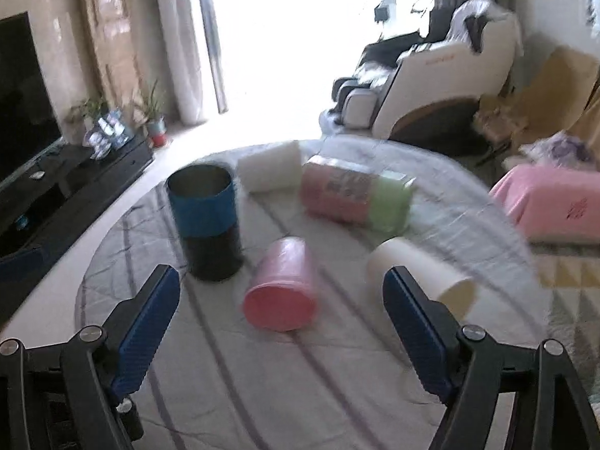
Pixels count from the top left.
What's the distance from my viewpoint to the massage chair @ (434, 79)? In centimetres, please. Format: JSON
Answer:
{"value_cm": 147.2}
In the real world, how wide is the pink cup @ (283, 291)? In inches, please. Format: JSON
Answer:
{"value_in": 1.9}
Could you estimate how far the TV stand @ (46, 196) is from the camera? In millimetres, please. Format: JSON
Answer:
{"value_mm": 1341}
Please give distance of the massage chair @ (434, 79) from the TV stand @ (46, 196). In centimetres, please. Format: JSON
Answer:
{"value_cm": 216.7}
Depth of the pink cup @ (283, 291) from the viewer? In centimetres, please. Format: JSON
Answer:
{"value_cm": 22.8}
